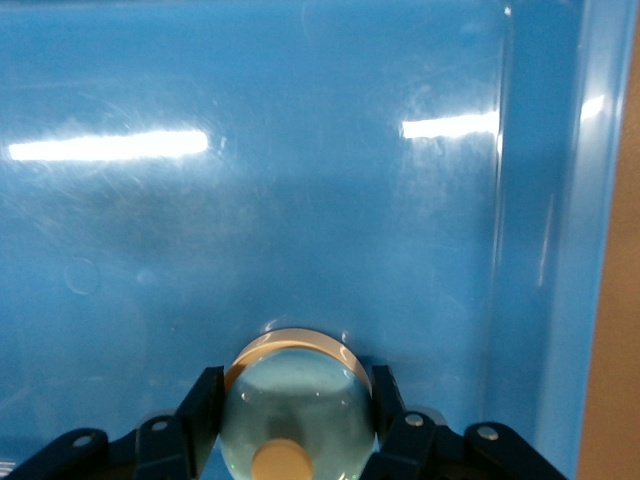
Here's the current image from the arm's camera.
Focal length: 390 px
1. between pixel column 97, row 103 and pixel column 151, row 425 which is further from camera
Reply in plain English.
I think pixel column 97, row 103.
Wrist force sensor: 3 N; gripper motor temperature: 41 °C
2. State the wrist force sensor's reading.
The wrist force sensor reads 3 N.
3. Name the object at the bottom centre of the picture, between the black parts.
A shiny pale-blue dome with a tan rim
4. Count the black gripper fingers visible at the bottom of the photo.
There are two black gripper fingers.
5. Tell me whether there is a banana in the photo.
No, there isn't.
